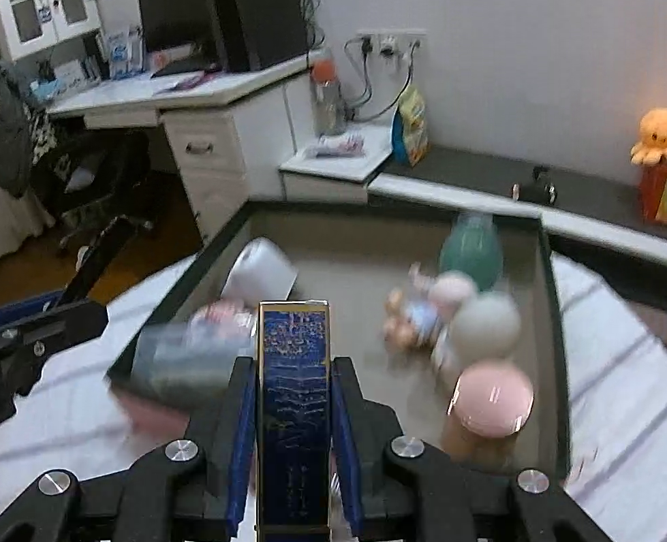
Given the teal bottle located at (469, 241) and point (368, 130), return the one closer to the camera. the teal bottle located at (469, 241)
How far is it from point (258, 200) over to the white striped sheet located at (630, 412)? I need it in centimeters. 37.3 centimeters
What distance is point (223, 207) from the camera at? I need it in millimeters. 1311 millimeters
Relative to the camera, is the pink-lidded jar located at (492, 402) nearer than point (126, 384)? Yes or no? yes
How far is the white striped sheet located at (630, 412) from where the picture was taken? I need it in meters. 0.228 meters
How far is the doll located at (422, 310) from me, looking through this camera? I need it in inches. 11.7 inches
